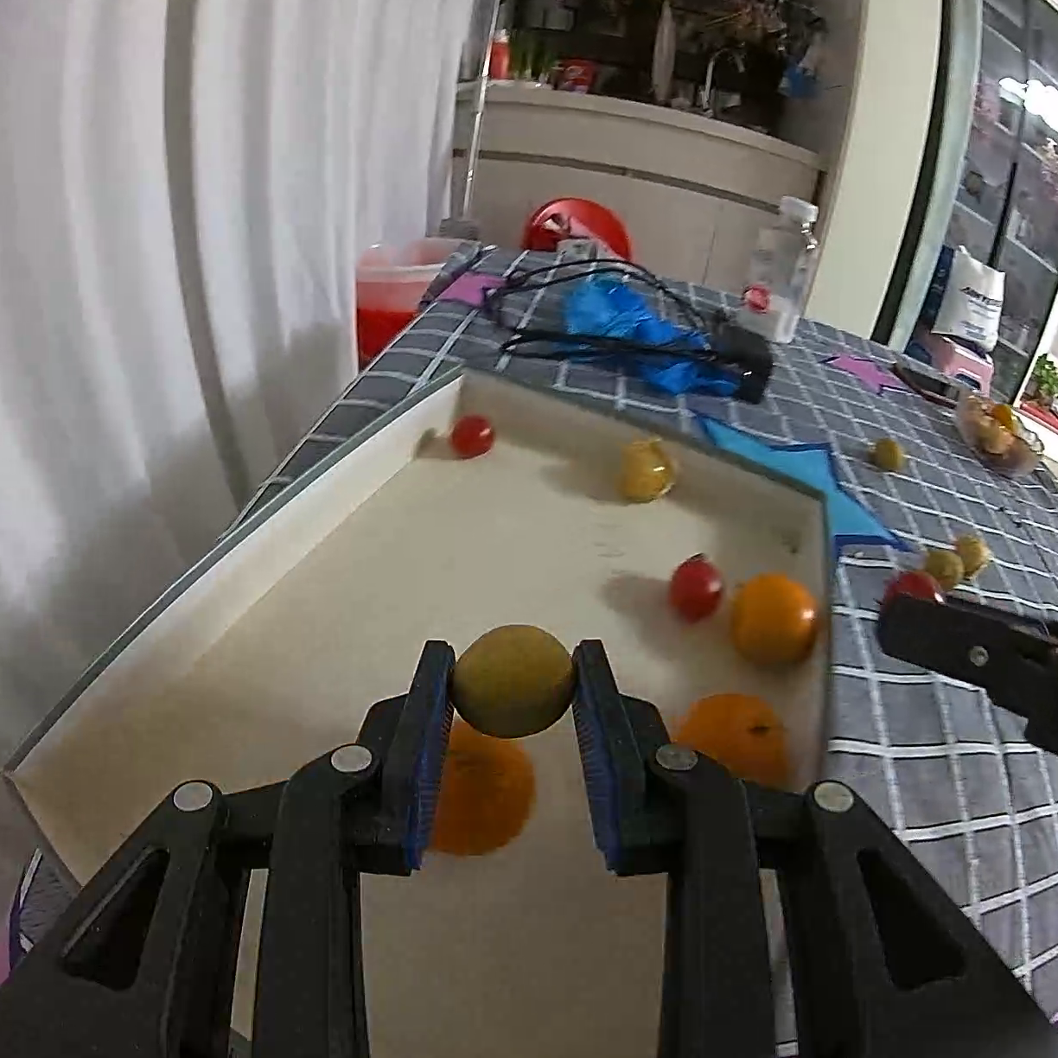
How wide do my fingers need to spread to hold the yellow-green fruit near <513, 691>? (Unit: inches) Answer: The real-world width of the yellow-green fruit near <513, 691> is close to 1.0 in.
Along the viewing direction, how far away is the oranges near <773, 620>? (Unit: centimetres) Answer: From the lens, the oranges near <773, 620> is about 17.9 cm away.
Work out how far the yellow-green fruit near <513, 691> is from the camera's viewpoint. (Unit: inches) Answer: Relative to the camera, the yellow-green fruit near <513, 691> sits at a depth of 4.1 in.
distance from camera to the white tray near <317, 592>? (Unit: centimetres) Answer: The range from the camera to the white tray near <317, 592> is 19.7 cm.
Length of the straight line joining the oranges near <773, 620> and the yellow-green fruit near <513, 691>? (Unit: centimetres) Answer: The vector from the oranges near <773, 620> to the yellow-green fruit near <513, 691> has a length of 12.2 cm.
